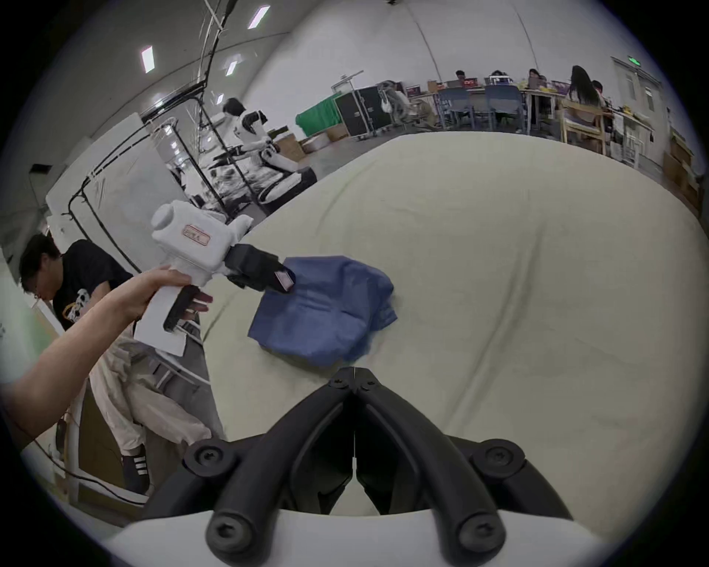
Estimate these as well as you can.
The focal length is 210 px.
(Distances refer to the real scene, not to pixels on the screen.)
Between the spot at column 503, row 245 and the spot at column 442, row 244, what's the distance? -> approximately 11.0 centimetres
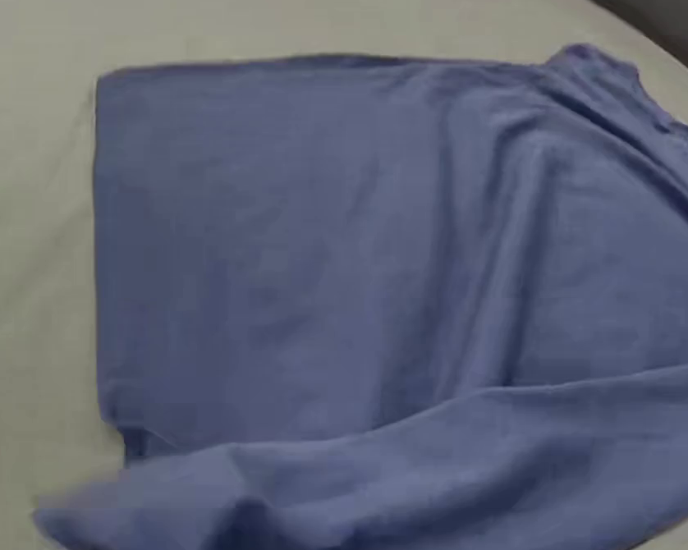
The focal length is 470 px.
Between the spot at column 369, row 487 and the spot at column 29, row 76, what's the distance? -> approximately 48.1 centimetres
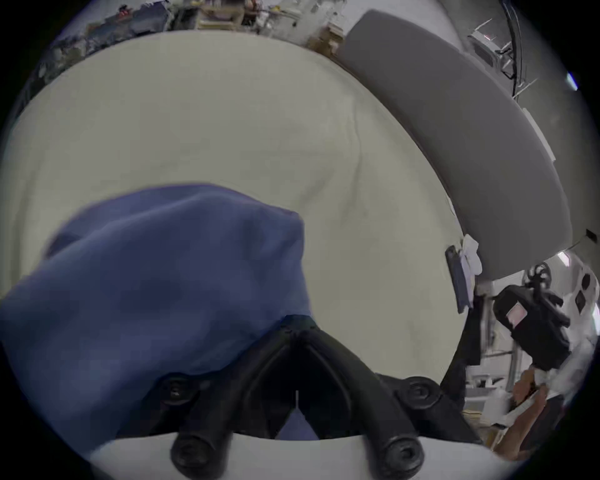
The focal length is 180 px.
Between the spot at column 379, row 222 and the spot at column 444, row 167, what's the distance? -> approximately 58.0 centimetres
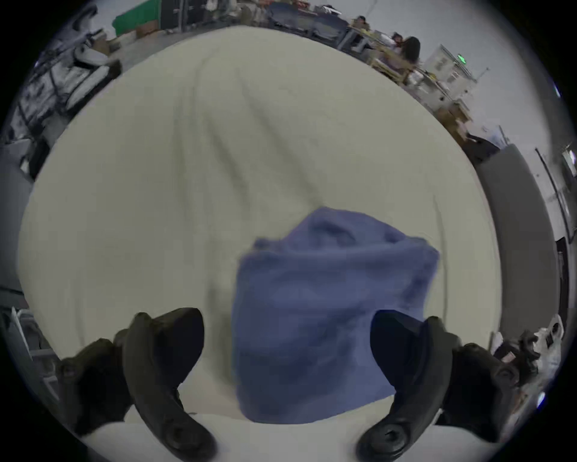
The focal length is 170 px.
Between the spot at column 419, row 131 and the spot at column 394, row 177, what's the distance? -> approximately 40.3 centimetres
